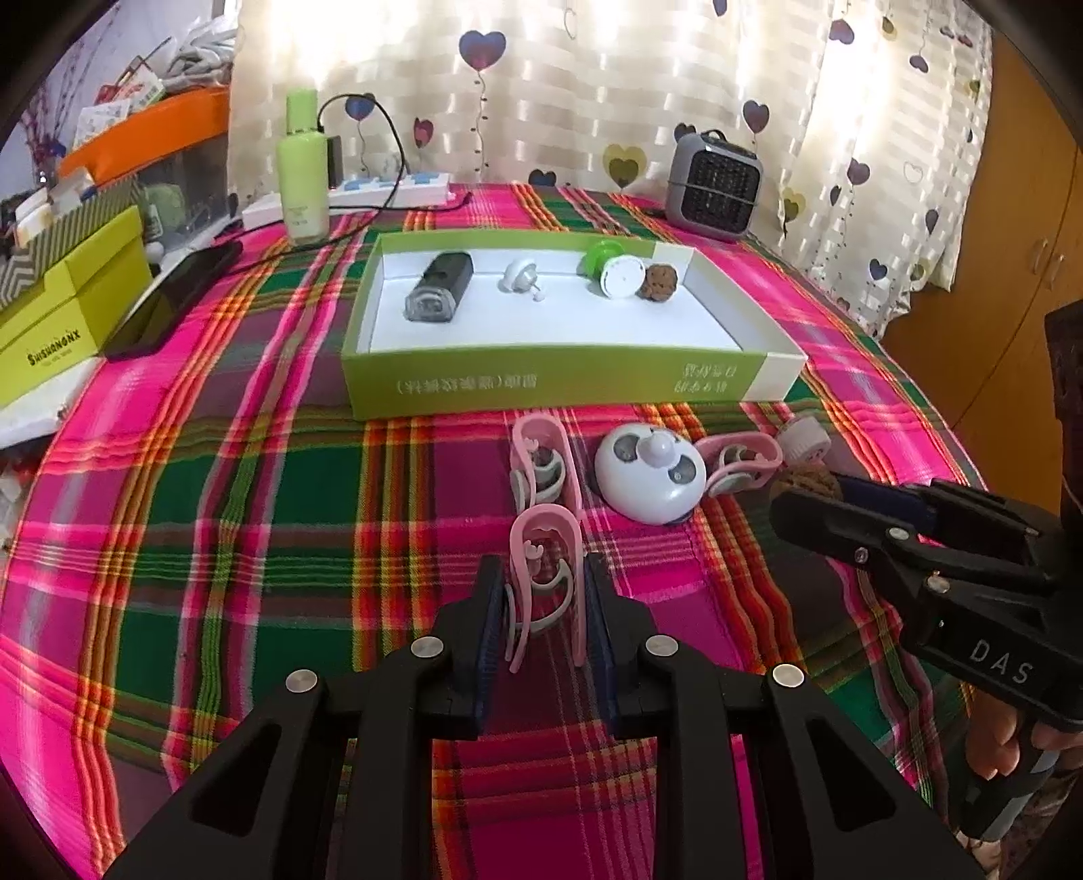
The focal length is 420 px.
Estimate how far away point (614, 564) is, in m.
0.145
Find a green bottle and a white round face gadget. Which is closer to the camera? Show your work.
Green bottle: at (302, 151), depth ≈ 23.8 cm
White round face gadget: at (648, 472), depth ≈ 15.3 cm
Depths: 15.3 < 23.8
Closer: white round face gadget
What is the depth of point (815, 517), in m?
0.112
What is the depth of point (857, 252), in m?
0.646
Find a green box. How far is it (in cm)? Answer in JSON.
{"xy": [482, 361], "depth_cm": 16.2}
